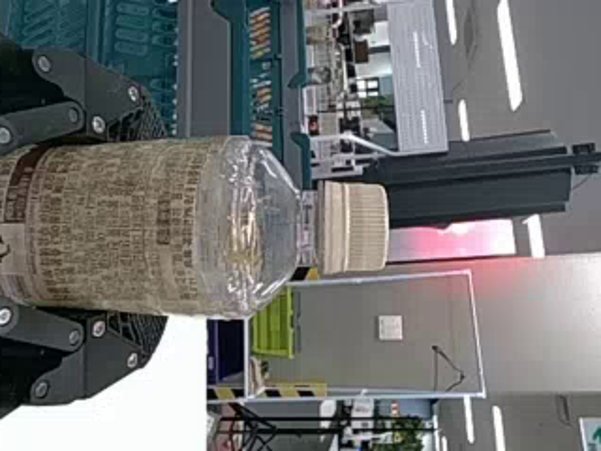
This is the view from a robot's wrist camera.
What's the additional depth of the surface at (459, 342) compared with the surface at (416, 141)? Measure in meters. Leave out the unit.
0.47

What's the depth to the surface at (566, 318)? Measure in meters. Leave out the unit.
2.04

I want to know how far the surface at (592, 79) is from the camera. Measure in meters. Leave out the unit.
2.81

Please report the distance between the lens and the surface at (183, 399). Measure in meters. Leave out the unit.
0.72

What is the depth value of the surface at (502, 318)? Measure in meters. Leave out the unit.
2.11

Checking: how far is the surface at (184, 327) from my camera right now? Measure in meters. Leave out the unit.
0.75

